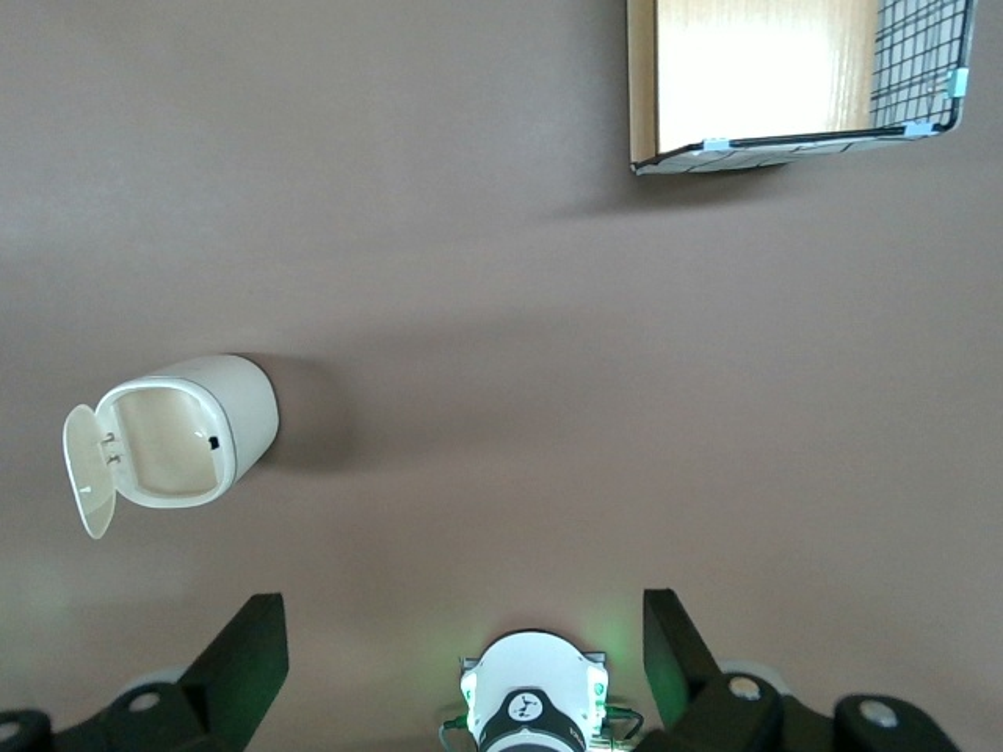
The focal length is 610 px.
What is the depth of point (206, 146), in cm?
62.6
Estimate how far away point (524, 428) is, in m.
0.693
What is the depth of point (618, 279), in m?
0.641
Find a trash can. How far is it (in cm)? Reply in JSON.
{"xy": [176, 434], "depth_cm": 58.6}
